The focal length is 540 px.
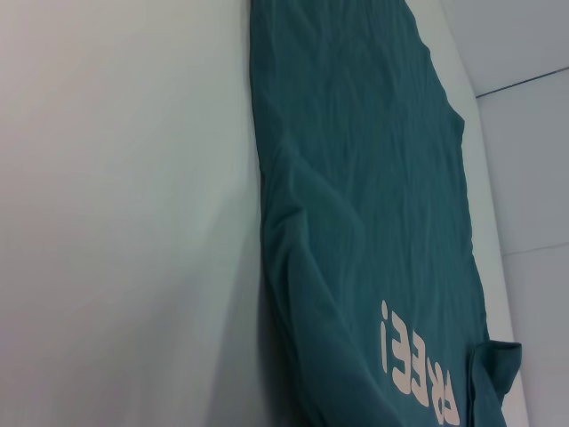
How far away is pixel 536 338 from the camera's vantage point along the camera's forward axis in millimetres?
891

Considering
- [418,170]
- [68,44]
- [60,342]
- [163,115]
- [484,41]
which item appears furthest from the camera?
[484,41]

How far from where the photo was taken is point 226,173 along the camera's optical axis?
241 mm

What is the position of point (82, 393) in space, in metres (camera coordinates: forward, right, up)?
(0.150, -0.054, -0.049)

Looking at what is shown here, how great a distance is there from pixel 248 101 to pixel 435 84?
528mm

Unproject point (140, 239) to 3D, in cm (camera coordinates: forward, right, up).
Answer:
(18.4, -4.7, -0.8)

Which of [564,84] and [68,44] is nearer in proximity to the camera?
[68,44]

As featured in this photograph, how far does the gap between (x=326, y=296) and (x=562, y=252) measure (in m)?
0.829

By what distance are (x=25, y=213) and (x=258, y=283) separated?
0.117 meters

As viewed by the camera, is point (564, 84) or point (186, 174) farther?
point (564, 84)

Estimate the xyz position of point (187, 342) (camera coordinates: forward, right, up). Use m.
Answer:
(0.193, -0.033, -0.044)

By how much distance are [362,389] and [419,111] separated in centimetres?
45.1

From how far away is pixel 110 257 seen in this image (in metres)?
0.170

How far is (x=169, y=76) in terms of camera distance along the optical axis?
8.67 inches

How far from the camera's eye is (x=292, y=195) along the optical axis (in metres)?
0.259

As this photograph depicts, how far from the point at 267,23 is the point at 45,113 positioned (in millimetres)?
177

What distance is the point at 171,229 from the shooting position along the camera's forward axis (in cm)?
19.9

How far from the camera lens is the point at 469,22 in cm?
101.2

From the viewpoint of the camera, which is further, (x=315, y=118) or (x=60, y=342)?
(x=315, y=118)

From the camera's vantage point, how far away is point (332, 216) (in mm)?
291

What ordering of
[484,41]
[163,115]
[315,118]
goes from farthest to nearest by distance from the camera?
[484,41], [315,118], [163,115]

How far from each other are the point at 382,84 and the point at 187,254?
359mm

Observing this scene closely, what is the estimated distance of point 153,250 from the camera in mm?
188
